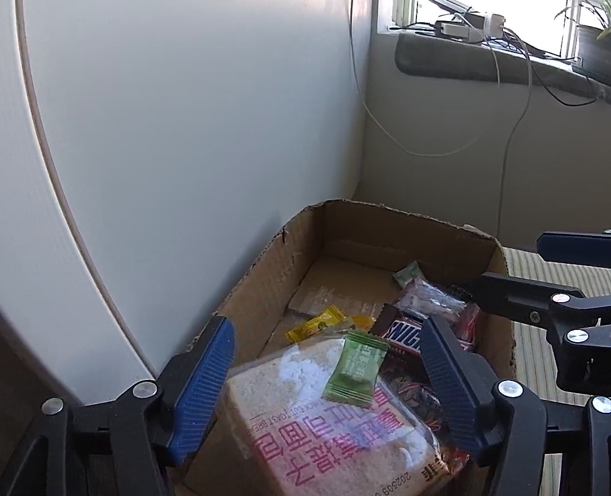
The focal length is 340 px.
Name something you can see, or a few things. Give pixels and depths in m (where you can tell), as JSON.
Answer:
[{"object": "white rounded panel", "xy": [168, 86], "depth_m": 0.128}, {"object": "potted plant", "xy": [607, 47]}, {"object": "open cardboard box", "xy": [390, 219], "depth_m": 0.281}, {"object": "green packet", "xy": [357, 369], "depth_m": 0.169}, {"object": "yellow candy", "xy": [321, 325]}]

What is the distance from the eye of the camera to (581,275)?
0.947 ft

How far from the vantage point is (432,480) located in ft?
0.398

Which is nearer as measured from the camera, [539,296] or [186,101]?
[539,296]

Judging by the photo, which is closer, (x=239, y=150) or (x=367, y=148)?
(x=239, y=150)

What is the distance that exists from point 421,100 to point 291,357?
0.563 meters

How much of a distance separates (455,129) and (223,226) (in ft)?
1.773

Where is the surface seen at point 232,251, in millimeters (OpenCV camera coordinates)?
(-49, 2, 223)

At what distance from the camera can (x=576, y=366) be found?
7.1 cm

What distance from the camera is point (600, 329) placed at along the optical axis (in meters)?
0.069

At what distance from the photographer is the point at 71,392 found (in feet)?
0.309

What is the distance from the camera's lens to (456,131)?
0.578 m

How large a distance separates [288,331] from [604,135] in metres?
0.685

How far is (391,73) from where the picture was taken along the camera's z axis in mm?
561

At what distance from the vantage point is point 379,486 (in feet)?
0.394

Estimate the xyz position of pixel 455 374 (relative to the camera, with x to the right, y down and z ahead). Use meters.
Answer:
(0.041, 0.035, 0.083)

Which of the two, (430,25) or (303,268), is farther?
(430,25)

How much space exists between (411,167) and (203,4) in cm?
59.0
